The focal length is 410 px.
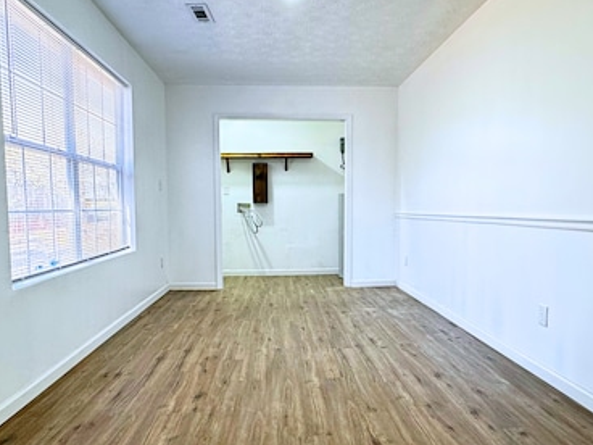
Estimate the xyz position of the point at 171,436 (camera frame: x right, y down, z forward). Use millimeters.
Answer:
(-529, 906, 1690)

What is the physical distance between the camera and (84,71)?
9.65 feet

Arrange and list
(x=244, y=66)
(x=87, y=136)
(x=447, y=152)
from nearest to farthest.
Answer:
(x=87, y=136)
(x=447, y=152)
(x=244, y=66)

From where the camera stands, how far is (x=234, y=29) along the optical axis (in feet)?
10.8

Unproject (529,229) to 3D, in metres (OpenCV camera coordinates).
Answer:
(1.37, 0.05, 2.40)

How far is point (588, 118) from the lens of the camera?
196cm

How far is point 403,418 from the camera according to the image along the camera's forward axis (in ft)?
5.99

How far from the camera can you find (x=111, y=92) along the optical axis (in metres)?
3.51

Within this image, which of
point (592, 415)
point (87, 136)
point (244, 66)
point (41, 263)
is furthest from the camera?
point (244, 66)

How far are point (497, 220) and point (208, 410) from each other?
84.6 inches

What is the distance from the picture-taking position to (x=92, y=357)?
2656 mm

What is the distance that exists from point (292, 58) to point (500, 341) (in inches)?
120

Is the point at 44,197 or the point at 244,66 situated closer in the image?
the point at 44,197

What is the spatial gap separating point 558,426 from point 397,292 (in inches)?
117

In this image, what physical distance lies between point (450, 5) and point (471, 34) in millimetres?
298

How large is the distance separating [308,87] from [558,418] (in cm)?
408

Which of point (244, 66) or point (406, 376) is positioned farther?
point (244, 66)

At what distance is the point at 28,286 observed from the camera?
6.68ft

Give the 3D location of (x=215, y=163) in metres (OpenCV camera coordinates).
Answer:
(-0.97, -0.68, 4.88)

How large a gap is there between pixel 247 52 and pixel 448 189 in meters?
2.19

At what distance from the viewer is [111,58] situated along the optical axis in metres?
3.28

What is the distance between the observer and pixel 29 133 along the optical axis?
221 centimetres

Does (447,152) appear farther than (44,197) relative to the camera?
Yes
